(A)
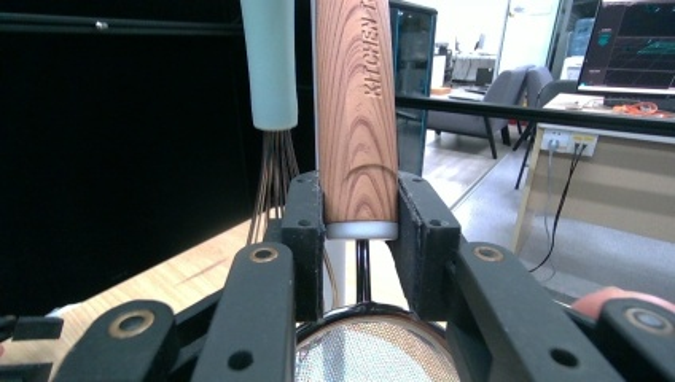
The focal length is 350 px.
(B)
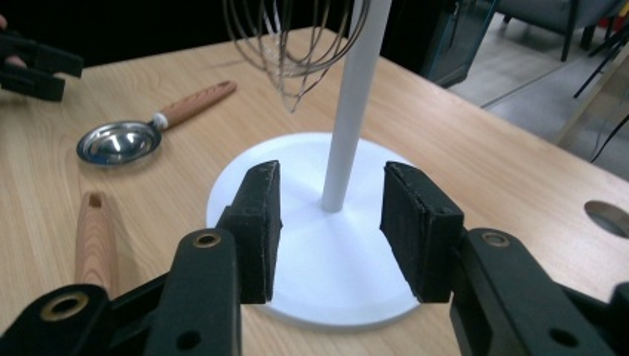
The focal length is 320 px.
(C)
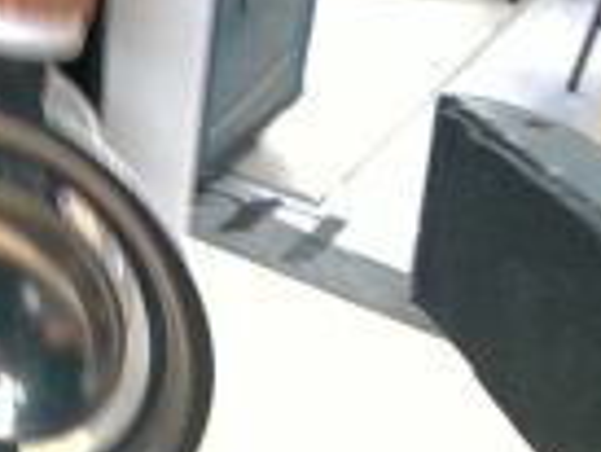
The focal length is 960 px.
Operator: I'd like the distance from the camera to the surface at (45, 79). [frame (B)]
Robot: 0.3 m
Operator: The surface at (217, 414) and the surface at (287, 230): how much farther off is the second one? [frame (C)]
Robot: 1.4 m
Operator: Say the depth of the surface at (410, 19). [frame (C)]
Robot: 3.0 m
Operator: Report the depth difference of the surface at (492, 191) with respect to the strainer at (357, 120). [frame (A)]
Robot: 2.3 m
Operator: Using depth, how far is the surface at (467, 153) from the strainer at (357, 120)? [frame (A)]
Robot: 3.3 m
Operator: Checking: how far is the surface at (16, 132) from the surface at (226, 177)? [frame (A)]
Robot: 0.7 m
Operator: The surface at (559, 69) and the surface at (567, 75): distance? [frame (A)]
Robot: 0.3 m
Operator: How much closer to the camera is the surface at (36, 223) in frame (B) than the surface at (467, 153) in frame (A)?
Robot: 2.9 m
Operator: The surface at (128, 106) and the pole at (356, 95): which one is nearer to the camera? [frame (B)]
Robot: the pole at (356, 95)
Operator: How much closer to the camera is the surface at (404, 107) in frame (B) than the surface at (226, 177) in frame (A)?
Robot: 1.0 m
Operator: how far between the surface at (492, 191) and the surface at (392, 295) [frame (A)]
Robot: 2.2 m
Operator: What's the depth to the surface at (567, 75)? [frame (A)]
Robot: 3.1 m
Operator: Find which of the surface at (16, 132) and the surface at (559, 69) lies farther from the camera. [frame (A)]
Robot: the surface at (559, 69)
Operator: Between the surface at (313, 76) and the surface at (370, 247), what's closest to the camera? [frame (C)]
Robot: the surface at (370, 247)
